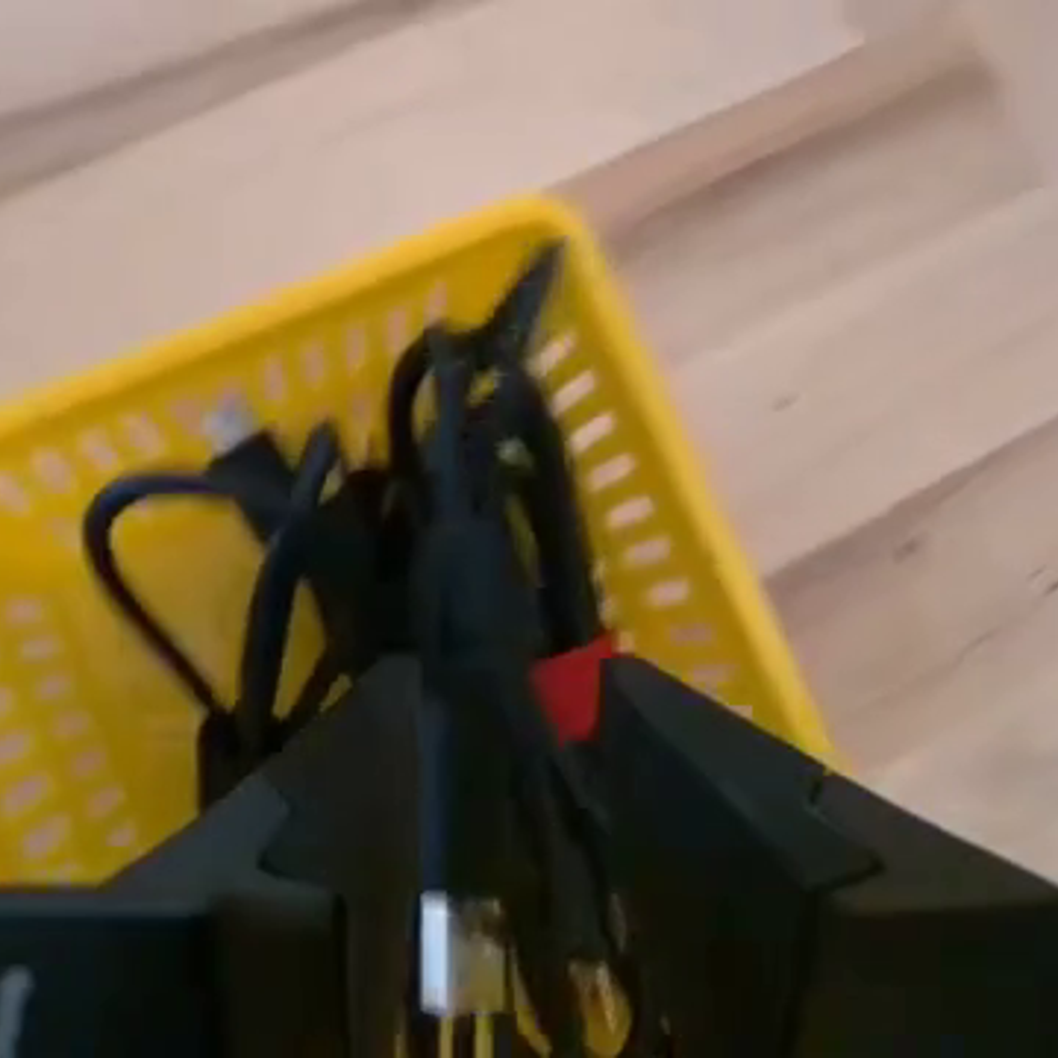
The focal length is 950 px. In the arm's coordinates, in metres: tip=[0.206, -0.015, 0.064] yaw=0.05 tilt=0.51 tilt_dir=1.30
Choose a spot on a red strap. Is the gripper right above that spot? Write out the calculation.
Red strap: at (571, 671)
Going straight down, the gripper lands at: (488, 698)
Gap right in the picture: about 0.013 m
Gap up in the picture: about 0.003 m
Picture right, in the arm's axes = (cos(yaw), sin(yaw)) = (cos(0.05), sin(0.05)) = (0.999, 0.050)
Picture up, in the arm's axes = (-sin(yaw), cos(yaw)) = (-0.050, 0.999)
Move = gap right * picture right + gap up * picture up = 0.013 * (0.999, 0.050) + 0.003 * (-0.050, 0.999) = (0.013, 0.004) m
Goal = tip + move = (0.206, -0.015) + (0.013, 0.004) = (0.219, -0.011) m
Distance to move = sqrt(0.013^2 + 0.004^2) = 0.014 m
Lined up (within 0.02 m)? 0.014 < 0.02, so yes
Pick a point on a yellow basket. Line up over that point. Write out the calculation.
Yellow basket: at (42, 718)
Going straight down, the gripper lands at: (488, 698)
Gap right in the picture: about -0.063 m
Gap up in the picture: about -0.004 m
Picture right, in the arm's axes = (cos(yaw), sin(yaw)) = (cos(0.05), sin(0.05)) = (0.999, 0.050)
Picture up, in the arm's axes = (-sin(yaw), cos(yaw)) = (-0.050, 0.999)
Move = gap right * picture right + gap up * picture up = -0.063 * (0.999, 0.050) + (-0.004) * (-0.050, 0.999) = (-0.063, -0.007) m
Goal = tip + move = (0.206, -0.015) + (-0.063, -0.007) = (0.143, -0.022) m
Distance to move = sqrt((-0.063)^2 + (-0.007)^2) = 0.063 m
Already lined up (within 0.02 m)? 0.063 >= 0.02, so no
